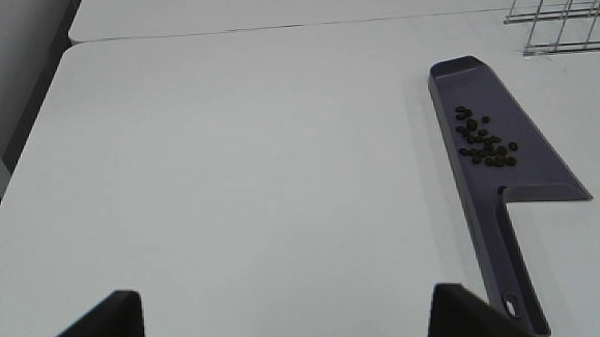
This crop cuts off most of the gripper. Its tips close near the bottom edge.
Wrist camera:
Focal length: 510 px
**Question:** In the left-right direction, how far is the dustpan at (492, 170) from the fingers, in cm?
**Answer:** 20.6 centimetres right

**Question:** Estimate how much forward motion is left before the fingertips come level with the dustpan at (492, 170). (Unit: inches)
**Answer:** 14.3 inches

